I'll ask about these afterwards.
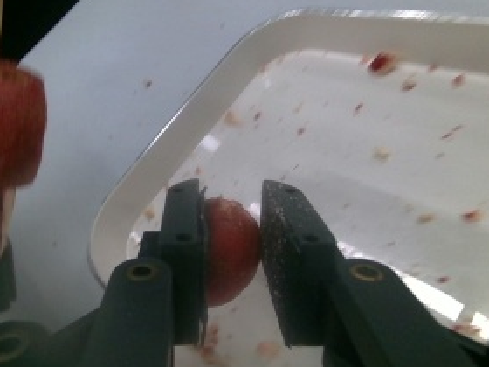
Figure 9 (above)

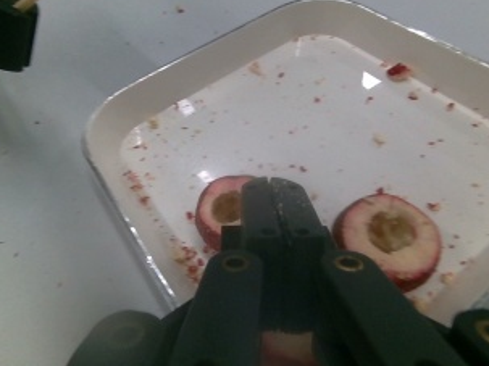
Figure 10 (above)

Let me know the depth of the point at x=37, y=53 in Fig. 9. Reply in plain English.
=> That's 386 mm.
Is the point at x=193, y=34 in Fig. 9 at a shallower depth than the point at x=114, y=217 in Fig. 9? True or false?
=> False
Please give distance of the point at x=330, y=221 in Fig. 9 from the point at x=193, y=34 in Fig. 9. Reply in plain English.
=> Straight line: 177 mm.
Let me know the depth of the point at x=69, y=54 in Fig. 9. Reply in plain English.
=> I'd estimate 339 mm.
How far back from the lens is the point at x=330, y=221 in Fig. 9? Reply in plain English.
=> 133 mm, roughly.
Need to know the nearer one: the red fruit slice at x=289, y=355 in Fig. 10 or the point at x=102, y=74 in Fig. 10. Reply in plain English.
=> The red fruit slice at x=289, y=355 in Fig. 10 is in front.
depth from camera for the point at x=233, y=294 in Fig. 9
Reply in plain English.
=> The camera is 93 mm from the point at x=233, y=294 in Fig. 9.
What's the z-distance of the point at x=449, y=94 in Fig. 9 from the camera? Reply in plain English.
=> The depth is 141 mm.
